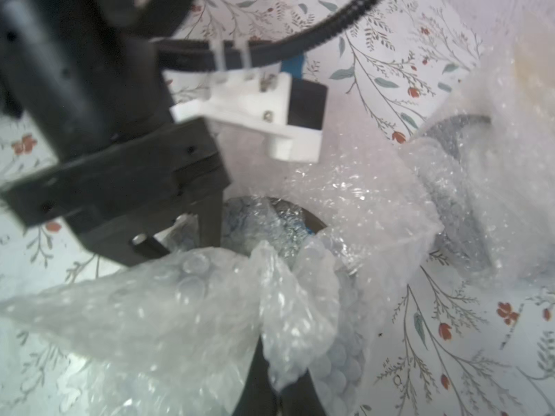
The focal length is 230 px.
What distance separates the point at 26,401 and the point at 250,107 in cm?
20.8

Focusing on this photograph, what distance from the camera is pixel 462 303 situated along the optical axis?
0.627 ft

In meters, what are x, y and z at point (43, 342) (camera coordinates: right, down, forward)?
(-0.151, 0.081, 0.152)

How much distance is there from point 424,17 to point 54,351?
54.7 cm

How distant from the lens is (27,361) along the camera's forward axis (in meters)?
0.148

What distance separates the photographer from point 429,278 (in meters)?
0.196

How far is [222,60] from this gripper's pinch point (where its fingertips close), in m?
0.120

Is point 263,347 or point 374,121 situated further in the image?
point 374,121

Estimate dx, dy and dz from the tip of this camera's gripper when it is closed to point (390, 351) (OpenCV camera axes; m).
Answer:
(0.082, 0.049, 0.076)

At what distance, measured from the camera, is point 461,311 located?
0.619 ft

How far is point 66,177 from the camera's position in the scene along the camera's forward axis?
74 mm

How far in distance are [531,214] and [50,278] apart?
1.167ft

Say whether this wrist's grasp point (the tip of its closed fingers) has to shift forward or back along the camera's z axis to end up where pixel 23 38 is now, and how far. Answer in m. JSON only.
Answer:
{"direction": "back", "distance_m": 0.028}

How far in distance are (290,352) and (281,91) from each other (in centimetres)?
11.3

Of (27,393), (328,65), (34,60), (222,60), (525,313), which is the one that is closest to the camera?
(34,60)

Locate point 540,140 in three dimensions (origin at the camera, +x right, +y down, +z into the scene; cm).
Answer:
(19.2, -4.6, 16.8)

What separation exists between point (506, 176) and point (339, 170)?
13.3cm

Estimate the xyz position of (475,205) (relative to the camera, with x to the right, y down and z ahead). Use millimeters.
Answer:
(166, -2, 194)

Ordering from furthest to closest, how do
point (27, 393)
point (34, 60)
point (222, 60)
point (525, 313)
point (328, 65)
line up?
point (328, 65) → point (525, 313) → point (27, 393) → point (222, 60) → point (34, 60)

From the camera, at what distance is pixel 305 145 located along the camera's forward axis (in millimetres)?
139

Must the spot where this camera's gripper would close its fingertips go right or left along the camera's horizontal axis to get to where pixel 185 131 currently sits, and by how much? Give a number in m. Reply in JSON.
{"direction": "left", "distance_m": 0.036}

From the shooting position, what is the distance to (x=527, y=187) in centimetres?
17.2

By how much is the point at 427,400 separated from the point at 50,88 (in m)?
0.256

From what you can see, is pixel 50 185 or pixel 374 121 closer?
pixel 50 185

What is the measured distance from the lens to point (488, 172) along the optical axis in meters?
0.188

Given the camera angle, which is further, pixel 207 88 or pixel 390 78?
pixel 390 78

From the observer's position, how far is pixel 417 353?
0.174 metres
